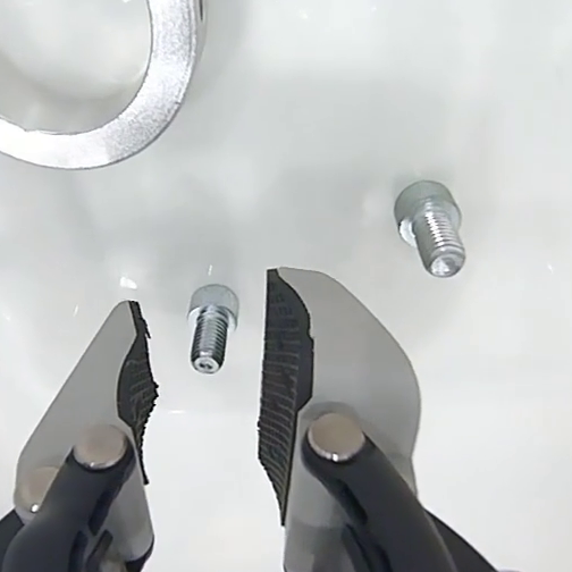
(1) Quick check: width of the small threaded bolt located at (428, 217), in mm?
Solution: 12 millimetres.
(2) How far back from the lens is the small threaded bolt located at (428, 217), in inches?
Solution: 4.1 inches.
